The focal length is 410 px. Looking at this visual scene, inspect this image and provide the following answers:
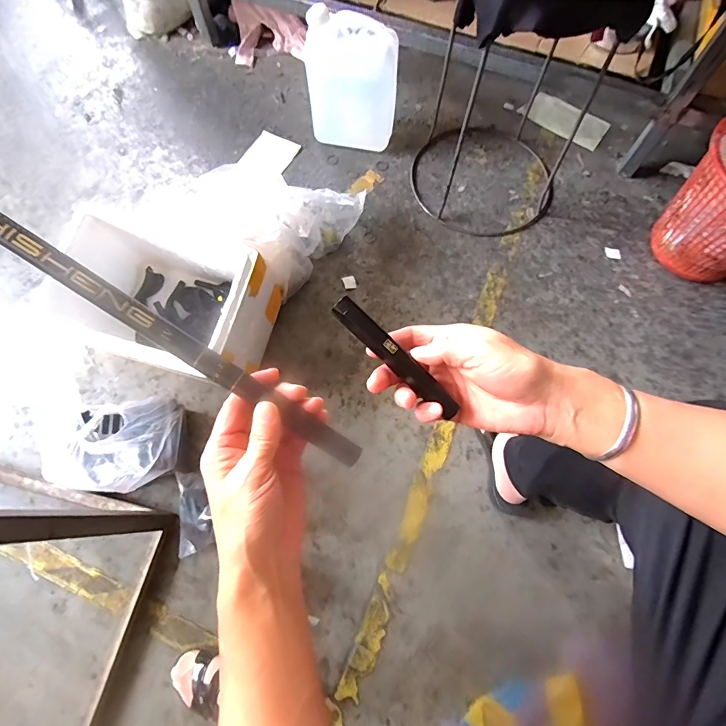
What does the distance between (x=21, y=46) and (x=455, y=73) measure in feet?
3.910

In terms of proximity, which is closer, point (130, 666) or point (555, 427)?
point (555, 427)

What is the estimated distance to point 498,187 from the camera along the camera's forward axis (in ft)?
3.299

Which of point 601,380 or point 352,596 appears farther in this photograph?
point 352,596

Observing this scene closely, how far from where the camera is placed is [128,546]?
0.722 m

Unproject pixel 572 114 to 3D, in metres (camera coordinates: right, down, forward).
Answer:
(0.555, -0.659, 1.080)

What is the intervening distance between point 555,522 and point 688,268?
2.055 feet

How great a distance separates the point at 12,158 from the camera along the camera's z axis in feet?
3.305

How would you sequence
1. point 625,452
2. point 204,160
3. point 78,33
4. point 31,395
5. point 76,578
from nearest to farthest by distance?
point 625,452
point 76,578
point 31,395
point 204,160
point 78,33

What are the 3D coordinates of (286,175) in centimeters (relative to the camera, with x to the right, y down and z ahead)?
(-19.6, -47.9, 104.1)

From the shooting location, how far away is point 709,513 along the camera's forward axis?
0.284 m

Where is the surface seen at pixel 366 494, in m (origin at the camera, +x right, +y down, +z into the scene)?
(0.007, 0.243, 0.749)

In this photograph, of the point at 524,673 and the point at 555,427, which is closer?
the point at 555,427

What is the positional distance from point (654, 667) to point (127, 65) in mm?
1591

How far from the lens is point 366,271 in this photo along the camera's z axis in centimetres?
92.3

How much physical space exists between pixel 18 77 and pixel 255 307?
3.330 feet

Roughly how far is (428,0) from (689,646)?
1.312m

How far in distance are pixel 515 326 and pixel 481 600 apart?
0.538m

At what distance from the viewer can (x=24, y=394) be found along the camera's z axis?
816 millimetres

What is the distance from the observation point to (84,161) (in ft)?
3.316

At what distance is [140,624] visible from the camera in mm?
687

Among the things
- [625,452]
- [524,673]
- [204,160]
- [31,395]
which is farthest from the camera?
[204,160]

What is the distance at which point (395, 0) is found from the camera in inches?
40.96
